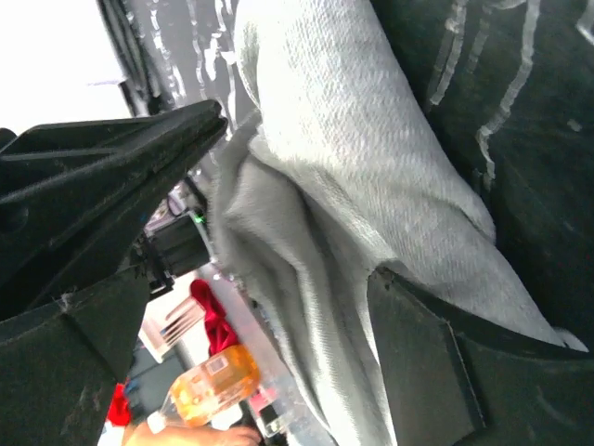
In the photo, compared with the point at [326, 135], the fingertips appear lower.
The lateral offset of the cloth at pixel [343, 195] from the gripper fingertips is 1.1 inches right.
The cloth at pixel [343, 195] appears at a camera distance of 4.5 inches.
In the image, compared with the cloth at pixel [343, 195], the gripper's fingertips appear lower.
